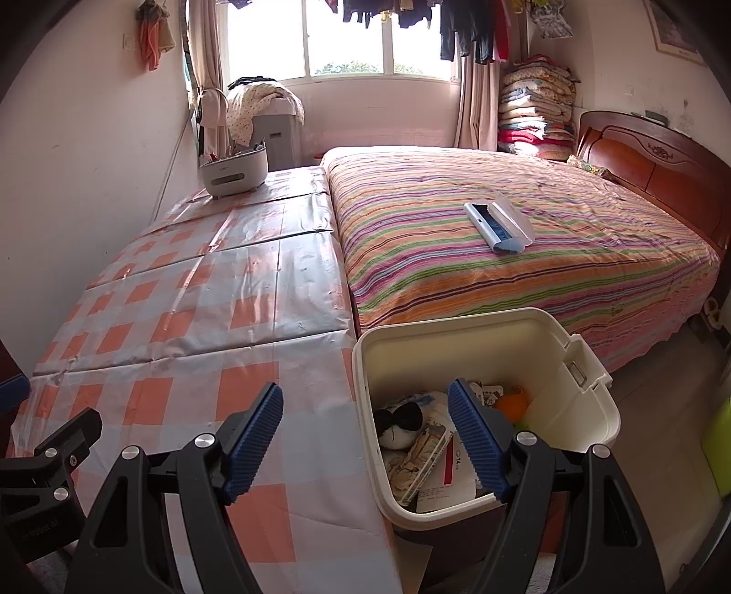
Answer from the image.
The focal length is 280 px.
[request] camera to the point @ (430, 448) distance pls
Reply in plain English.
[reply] The camera is separated from the point @ (430, 448) by 0.228 m.
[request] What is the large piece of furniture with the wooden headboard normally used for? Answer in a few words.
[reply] Sleeping or resting on
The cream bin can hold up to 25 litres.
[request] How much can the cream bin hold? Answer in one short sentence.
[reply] The cream bin can hold up to 25 litres.
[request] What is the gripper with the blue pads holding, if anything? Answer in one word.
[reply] Nothing
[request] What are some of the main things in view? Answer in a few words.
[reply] Bed, checked tablecloth, cream bin, curtains, hanging clothes
